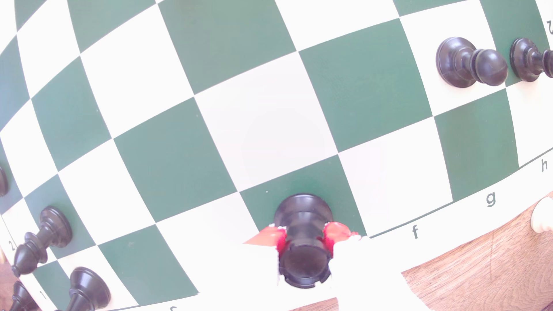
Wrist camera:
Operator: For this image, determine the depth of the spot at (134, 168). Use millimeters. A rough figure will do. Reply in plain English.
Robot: The camera is 122 millimeters from the spot at (134, 168).
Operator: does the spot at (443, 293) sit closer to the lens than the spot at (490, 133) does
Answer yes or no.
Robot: No.
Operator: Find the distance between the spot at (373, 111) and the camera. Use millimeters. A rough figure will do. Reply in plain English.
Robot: 116 millimeters or so.
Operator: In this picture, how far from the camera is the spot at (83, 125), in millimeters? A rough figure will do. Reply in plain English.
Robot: Maybe 116 millimeters.
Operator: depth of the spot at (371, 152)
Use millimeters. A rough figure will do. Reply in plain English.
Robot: I'd estimate 120 millimeters.
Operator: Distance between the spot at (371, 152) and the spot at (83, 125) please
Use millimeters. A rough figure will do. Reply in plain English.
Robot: I get 109 millimeters.
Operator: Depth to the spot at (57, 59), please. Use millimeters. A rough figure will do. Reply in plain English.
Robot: Somewhere near 107 millimeters.
